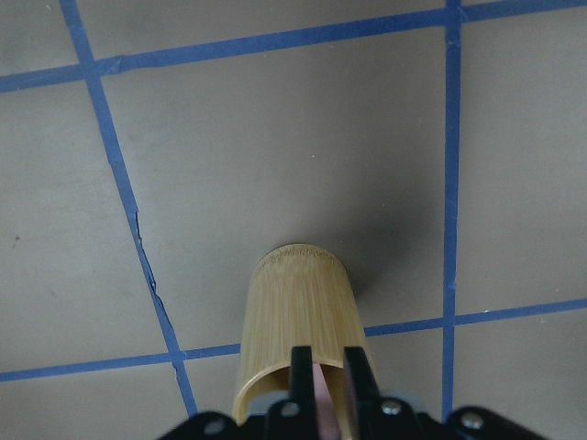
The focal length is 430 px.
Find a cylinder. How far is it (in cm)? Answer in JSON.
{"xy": [300, 302], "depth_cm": 26.2}
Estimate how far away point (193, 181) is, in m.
0.310
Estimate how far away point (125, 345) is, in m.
0.366
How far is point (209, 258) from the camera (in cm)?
33.5
